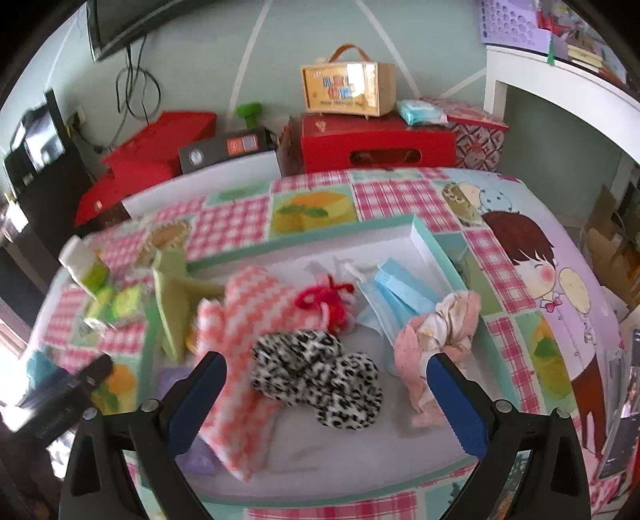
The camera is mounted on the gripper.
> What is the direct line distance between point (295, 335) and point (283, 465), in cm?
roughly 10 cm
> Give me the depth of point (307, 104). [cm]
I'd estimate 50 cm.
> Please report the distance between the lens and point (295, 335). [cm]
Approximately 17 cm.
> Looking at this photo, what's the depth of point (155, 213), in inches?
It's 15 in away.
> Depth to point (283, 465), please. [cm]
About 14 cm from the camera.
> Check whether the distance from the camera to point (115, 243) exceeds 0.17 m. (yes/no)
Yes
